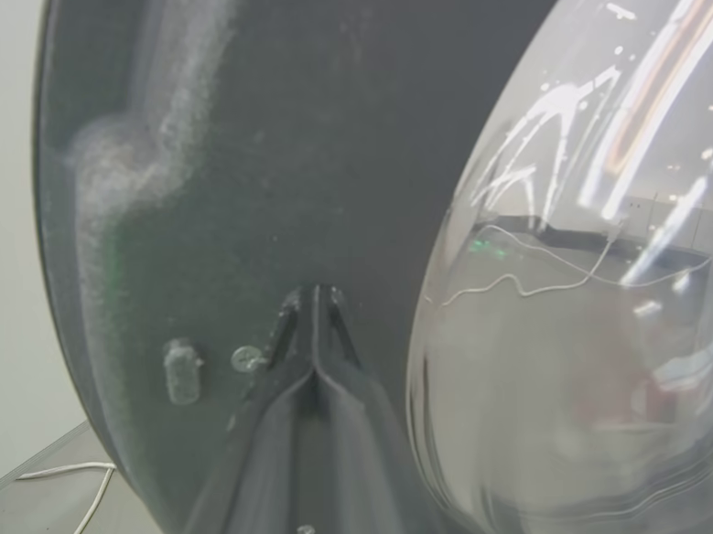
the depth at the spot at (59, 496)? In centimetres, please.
about 71.9 cm

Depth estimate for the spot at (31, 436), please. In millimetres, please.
about 685 mm

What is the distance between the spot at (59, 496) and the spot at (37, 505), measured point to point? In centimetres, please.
about 3.9 cm

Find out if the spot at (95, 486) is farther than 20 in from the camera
yes

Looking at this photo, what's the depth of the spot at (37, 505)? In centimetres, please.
about 70.9 cm

